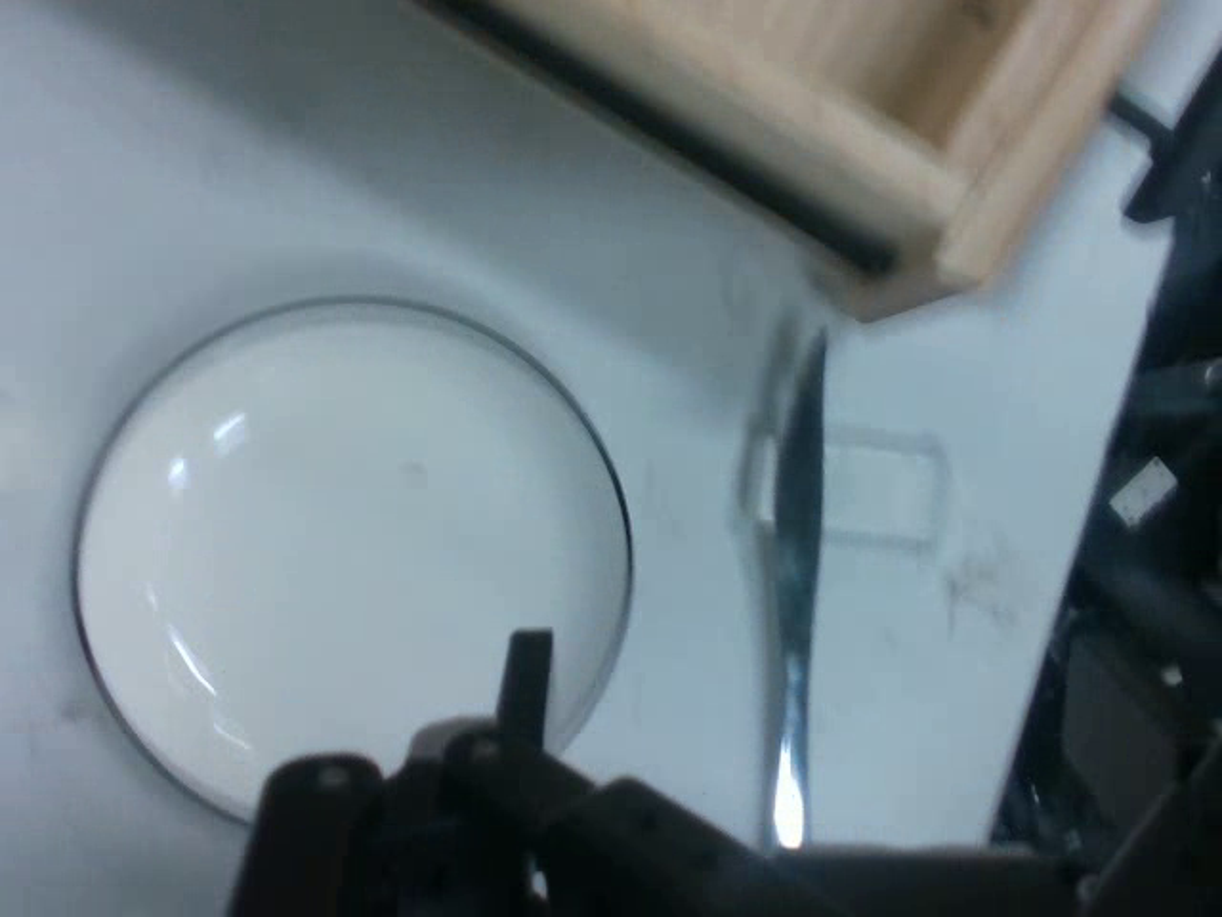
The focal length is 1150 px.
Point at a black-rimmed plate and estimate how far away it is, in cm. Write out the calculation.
Position in the image: (287, 554)
Opposite edges: (74, 610), (618, 478)
Span in the image = √((618 − 74)² + (610 − 478)²) = 560 px
True span ≈ 18.4 cm
Distance from the camera = focal length × true span / span in the image = 1150 × 18.4 / 560 = 37.8 cm
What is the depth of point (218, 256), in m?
0.40
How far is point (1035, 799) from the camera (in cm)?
77.9
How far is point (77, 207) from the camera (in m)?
0.39
